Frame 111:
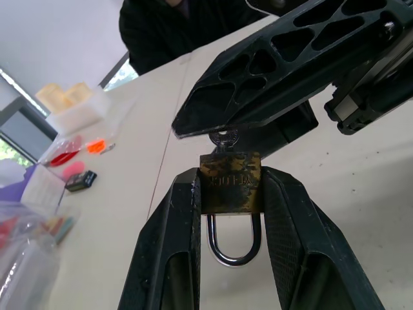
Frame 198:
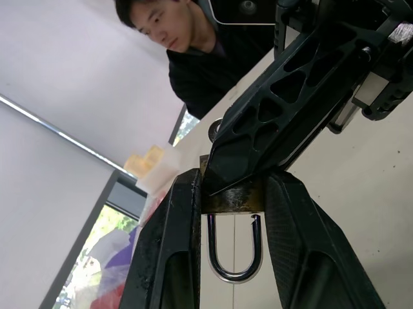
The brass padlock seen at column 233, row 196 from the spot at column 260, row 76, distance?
~0.047 metres
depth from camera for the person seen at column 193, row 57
~0.885 metres
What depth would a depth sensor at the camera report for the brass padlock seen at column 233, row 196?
~0.089 metres
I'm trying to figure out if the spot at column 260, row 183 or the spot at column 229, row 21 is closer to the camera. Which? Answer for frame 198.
the spot at column 260, row 183
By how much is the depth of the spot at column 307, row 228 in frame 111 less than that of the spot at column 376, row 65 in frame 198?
0.028 metres
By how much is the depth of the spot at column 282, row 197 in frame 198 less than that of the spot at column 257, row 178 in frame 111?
0.021 metres
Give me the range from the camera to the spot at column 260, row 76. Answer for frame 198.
~0.098 metres
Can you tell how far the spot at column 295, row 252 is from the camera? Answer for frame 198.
~0.062 metres
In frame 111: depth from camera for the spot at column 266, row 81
~0.074 metres
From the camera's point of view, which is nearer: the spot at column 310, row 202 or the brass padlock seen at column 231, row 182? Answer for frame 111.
the spot at column 310, row 202
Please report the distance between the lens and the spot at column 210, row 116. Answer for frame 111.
~0.090 metres
